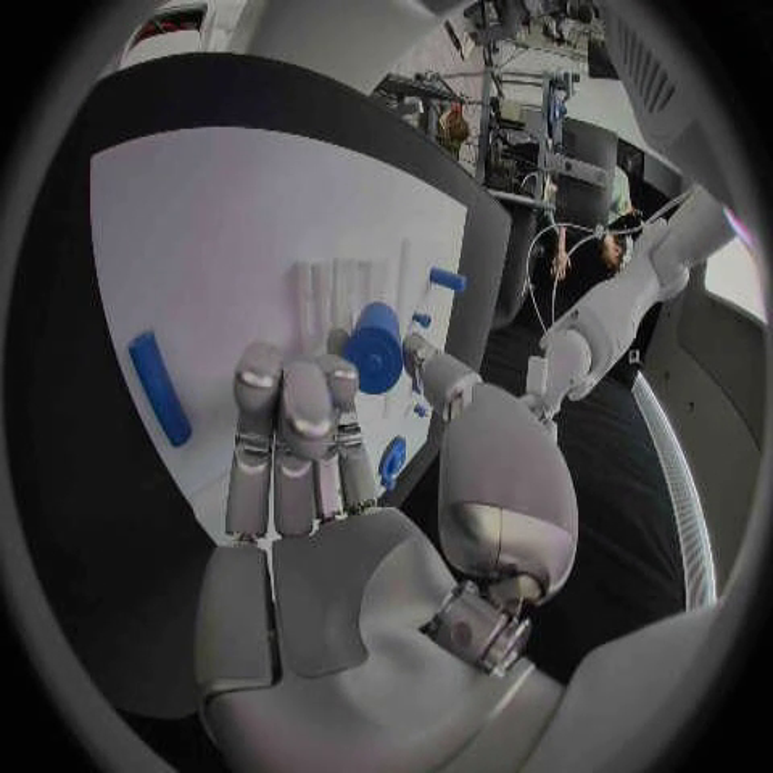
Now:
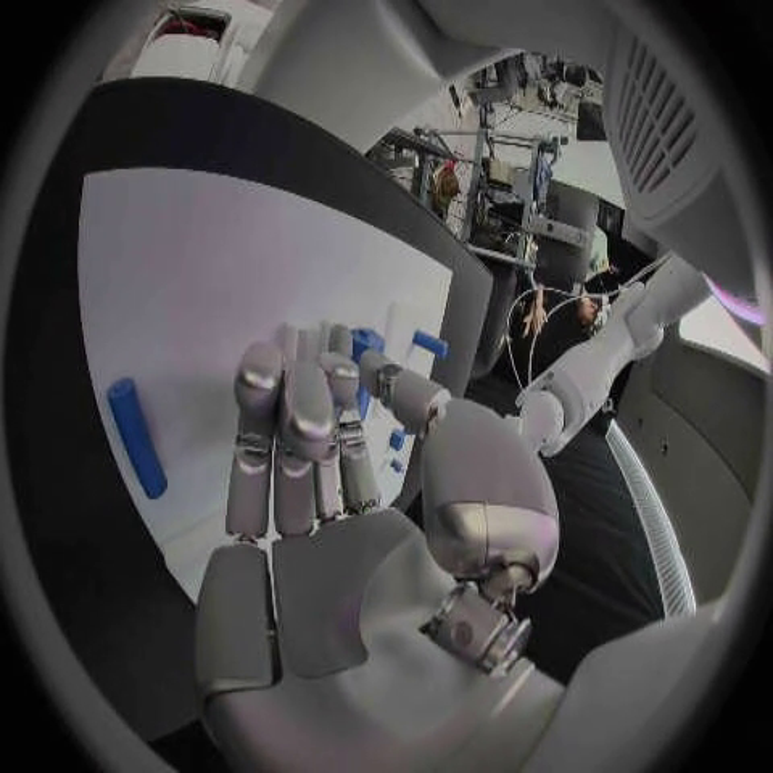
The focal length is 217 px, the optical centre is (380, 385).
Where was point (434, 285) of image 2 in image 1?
[448, 221]
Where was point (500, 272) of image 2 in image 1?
[518, 215]
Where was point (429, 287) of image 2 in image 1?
[443, 223]
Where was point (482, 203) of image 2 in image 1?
[494, 145]
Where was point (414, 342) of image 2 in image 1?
[431, 279]
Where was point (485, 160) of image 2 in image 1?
[494, 100]
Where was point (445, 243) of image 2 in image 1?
[458, 180]
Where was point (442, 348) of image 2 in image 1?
[460, 283]
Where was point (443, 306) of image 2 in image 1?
[460, 245]
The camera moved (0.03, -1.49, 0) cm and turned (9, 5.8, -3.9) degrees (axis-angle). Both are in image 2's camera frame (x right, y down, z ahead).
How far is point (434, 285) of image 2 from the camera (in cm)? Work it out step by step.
In image 1: (448, 221)
Lens distortion: too large to triangulate
Depth ≈ 27.6 cm
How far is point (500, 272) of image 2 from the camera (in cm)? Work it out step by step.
In image 1: (518, 215)
Lens distortion: too large to triangulate
Depth ≈ 114.0 cm
